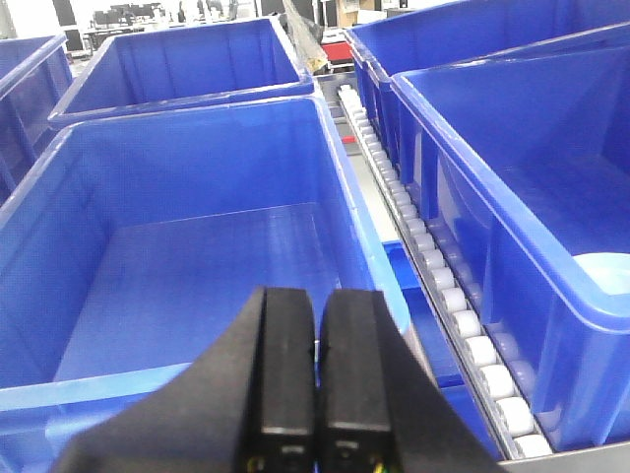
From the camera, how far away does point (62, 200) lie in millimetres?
537

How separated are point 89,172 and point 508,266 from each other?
1.610ft

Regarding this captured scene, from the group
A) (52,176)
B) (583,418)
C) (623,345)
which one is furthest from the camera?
(52,176)

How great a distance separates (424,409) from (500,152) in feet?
2.365

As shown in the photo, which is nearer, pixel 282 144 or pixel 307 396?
pixel 307 396

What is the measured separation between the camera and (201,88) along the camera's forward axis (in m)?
1.065

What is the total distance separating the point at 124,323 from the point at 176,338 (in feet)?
0.220

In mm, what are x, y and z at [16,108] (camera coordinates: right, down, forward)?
(-461, -171, 791)

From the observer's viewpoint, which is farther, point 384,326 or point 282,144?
point 282,144

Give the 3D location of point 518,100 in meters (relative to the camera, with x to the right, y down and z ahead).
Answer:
(0.303, -0.162, 0.689)

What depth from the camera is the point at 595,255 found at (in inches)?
21.59

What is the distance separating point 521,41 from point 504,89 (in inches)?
15.43

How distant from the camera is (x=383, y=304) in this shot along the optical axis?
0.115m

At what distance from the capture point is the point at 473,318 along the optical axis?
50.4cm

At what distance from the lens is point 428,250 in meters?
0.609

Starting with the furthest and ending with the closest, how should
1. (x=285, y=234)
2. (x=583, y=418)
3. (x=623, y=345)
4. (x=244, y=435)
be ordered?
(x=285, y=234), (x=583, y=418), (x=623, y=345), (x=244, y=435)

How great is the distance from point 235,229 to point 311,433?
0.583m

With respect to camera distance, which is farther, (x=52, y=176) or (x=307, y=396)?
(x=52, y=176)

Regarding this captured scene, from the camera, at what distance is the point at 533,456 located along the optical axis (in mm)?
380

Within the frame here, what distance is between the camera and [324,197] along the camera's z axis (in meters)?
0.606

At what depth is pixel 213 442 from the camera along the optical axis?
0.210 ft

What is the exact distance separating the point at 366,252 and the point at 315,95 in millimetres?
334

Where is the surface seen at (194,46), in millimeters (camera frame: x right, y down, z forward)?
(-227, -353, 1028)
